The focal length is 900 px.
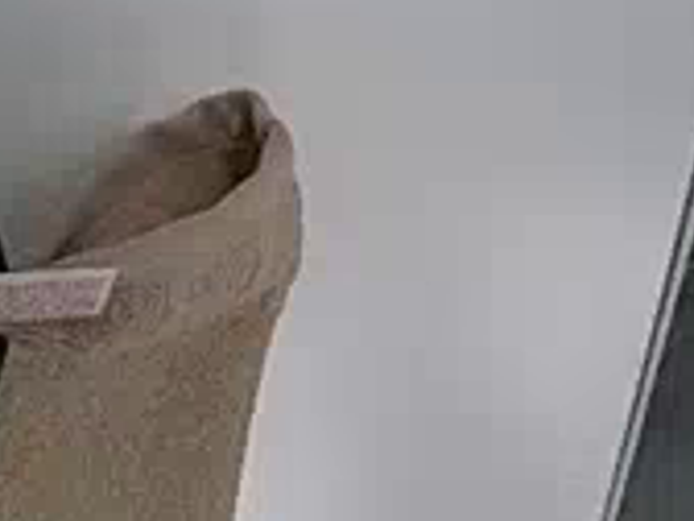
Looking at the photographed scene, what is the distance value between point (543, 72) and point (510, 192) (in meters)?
0.055

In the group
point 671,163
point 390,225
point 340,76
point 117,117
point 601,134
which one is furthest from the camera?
point 671,163

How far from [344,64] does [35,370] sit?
0.147 meters

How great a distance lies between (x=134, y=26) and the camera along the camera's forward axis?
246 millimetres

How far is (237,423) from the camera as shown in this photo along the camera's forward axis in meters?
0.291

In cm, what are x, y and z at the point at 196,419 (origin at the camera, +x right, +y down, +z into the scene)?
(-4.8, 5.1, 28.2)

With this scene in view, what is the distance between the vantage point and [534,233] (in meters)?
0.451

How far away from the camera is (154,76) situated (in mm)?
255

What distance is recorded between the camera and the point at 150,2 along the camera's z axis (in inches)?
9.75

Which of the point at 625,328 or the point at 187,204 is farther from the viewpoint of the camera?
the point at 625,328

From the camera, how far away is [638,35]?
466 millimetres

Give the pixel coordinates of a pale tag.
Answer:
[43,299]

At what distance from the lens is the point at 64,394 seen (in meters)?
0.251

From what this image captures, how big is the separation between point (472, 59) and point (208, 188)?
0.483ft

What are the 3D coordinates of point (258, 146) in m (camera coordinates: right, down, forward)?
(-0.027, -0.034, 0.268)

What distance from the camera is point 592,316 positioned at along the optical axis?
0.534 m

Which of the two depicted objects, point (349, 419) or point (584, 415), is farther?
point (584, 415)

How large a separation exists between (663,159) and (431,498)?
24.4cm
